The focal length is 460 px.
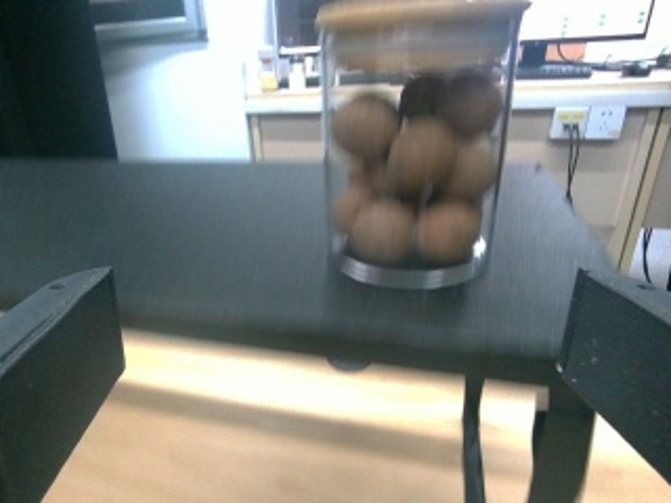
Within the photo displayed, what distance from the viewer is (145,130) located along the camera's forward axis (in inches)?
65.05

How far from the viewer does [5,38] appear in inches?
50.63

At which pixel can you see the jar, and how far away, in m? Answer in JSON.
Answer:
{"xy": [416, 158], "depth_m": 0.153}

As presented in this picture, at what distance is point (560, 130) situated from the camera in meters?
1.337

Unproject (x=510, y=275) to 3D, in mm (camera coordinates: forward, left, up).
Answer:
(179, -66, -9)

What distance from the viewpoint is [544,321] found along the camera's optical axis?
15.2cm

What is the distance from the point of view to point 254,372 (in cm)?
45.2

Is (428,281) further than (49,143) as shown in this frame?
No

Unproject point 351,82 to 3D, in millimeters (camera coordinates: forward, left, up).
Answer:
(151, -5, 56)

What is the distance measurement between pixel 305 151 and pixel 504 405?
1.286 m

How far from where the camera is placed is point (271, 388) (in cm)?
43.0

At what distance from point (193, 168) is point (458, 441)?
295 mm

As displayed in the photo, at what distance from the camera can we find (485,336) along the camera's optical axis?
0.148 m

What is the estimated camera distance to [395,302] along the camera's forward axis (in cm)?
16.3

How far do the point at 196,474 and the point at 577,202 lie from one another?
1413 mm

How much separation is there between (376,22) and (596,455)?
1.188 feet

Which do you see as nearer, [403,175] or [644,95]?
[403,175]

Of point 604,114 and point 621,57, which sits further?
point 621,57
